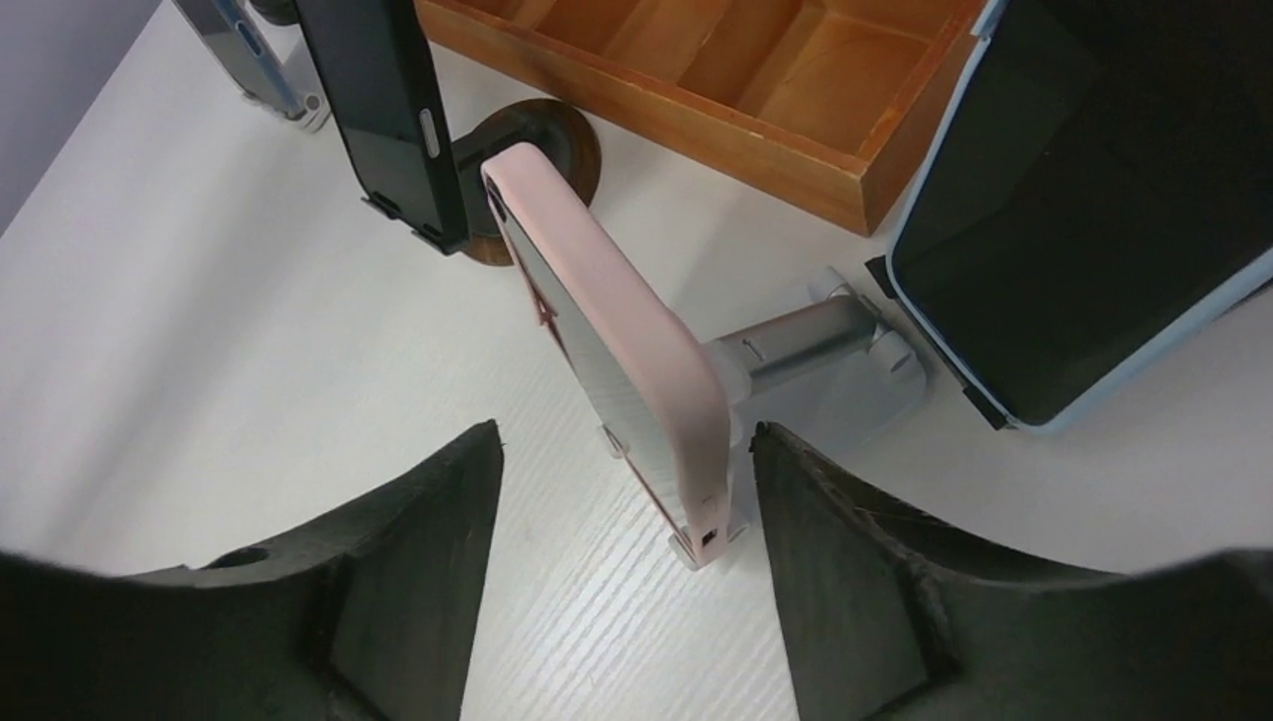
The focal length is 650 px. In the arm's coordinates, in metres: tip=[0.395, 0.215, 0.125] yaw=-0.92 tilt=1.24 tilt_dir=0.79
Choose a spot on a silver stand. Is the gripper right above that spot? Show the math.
Silver stand: pixel (812, 346)
Going straight down, the gripper lands at: (733, 493)
Offset right in the image ~ 0.037 m
Offset up in the image ~ 0.039 m
Image right, in the arm's axes = (cos(yaw), sin(yaw)) = (cos(-0.92), sin(-0.92)) = (0.606, -0.796)
Image up, in the arm's axes = (-sin(yaw), cos(yaw)) = (0.796, 0.606)
Move = offset right * image right + offset up * image up = 0.037 * (0.606, -0.796) + 0.039 * (0.796, 0.606) = (0.053, -0.006) m
New position = tip + move = (0.395, 0.215) + (0.053, -0.006) = (0.448, 0.209) m
Length of the move = sqrt(0.053**2 + (-0.006)**2) = 0.053 m
Lined up (within 0.02 m)? 0.053 >= 0.02, so no
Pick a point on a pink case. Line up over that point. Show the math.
Pink case: pixel (616, 346)
Going straight down, the gripper lands at: (733, 493)
Offset right in the image ~ 0.017 m (measured parallel to the ground, though from here the point appears left of the landing spot)
Offset up in the image ~ 0.004 m
Image right, in the arm's axes = (cos(yaw), sin(yaw)) = (cos(-0.92), sin(-0.92)) = (0.606, -0.796)
Image up, in the arm's axes = (-sin(yaw), cos(yaw)) = (0.796, 0.606)
Move = offset right * image right + offset up * image up = 0.017 * (0.606, -0.796) + 0.004 * (0.796, 0.606) = (0.013, -0.011) m
New position = tip + move = (0.395, 0.215) + (0.013, -0.011) = (0.408, 0.204) m
Length of the move = sqrt(0.013**2 + (-0.011)**2) = 0.017 m
Already lined up (within 0.02 m)? 0.017 < 0.02, so yes
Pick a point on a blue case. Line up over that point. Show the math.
Blue case: pixel (1068, 197)
Going straight down, the gripper lands at: (733, 493)
Offset right in the image ~ 0.100 m
Offset up in the image ~ 0.051 m
Image right, in the arm's axes = (cos(yaw), sin(yaw)) = (cos(-0.92), sin(-0.92)) = (0.606, -0.796)
Image up, in the arm's axes = (-sin(yaw), cos(yaw)) = (0.796, 0.606)
Move = offset right * image right + offset up * image up = 0.100 * (0.606, -0.796) + 0.051 * (0.796, 0.606) = (0.101, -0.049) m
New position = tip + move = (0.395, 0.215) + (0.101, -0.049) = (0.496, 0.166) m
Length of the move = sqrt(0.101**2 + (-0.049)**2) = 0.112 m
Already lined up (within 0.02 m)? 0.112 >= 0.02, so no
